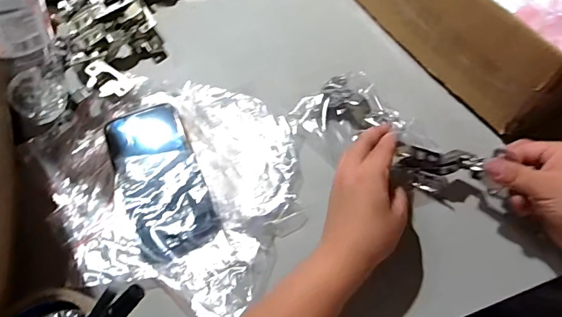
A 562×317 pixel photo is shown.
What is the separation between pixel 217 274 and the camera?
40.6 cm

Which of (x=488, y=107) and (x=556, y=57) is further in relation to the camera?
(x=488, y=107)

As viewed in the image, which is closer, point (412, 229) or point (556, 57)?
point (556, 57)

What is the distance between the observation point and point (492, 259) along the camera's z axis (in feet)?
1.381

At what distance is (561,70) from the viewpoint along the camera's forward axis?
1.253 ft

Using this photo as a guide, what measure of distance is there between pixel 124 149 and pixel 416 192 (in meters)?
0.311

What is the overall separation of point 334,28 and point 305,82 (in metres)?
0.103

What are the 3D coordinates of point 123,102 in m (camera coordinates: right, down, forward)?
(-0.182, -0.065, 0.494)

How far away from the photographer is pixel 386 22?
0.541 meters

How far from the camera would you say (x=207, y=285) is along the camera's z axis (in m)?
0.401

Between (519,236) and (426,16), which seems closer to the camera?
(519,236)

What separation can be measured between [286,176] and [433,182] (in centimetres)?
15.0

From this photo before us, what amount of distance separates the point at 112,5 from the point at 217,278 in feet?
1.207

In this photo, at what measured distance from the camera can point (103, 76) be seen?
0.499 meters

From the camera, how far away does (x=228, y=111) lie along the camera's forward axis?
1.575 ft

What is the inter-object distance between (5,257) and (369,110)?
0.371 meters

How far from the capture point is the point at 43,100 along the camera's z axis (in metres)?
0.493

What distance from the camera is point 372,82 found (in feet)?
1.672

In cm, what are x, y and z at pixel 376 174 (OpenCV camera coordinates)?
(8.2, 1.4, 36.9)

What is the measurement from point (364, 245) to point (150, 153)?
0.244 metres

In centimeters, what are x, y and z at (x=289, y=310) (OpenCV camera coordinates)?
(0.7, 12.0, 34.0)

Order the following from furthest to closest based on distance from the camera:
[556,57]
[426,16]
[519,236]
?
[426,16] → [519,236] → [556,57]

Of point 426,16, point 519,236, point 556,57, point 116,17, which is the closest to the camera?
point 556,57
